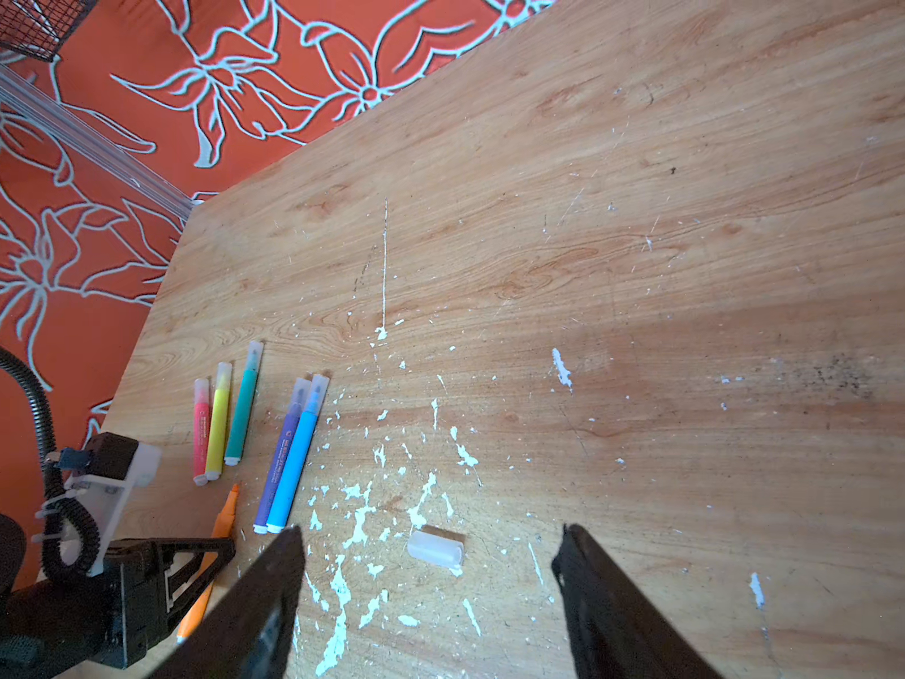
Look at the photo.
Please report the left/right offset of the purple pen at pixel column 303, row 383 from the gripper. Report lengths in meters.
For the purple pen at pixel column 303, row 383: 0.128 m left.
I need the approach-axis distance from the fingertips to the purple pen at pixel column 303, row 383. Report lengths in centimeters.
26.5 cm forward.
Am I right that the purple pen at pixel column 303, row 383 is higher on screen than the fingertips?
Yes.
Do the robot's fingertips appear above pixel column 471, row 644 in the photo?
Yes.
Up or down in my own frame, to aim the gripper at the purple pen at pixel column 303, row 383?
For pointing at the purple pen at pixel column 303, row 383, the required vertical shift in the gripper's own frame is down.
